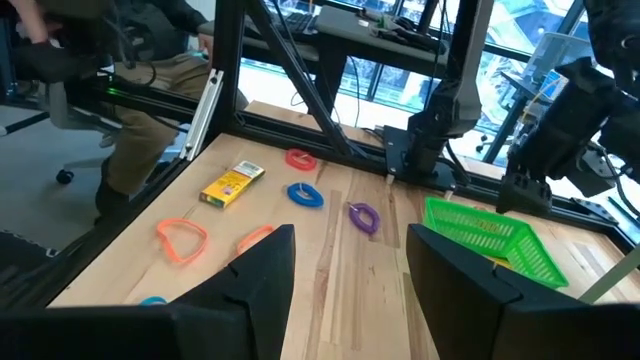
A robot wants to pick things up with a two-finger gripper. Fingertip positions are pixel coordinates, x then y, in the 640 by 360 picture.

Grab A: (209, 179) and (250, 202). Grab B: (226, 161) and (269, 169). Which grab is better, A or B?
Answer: A

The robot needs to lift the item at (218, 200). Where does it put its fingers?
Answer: [[212, 173], [259, 198]]

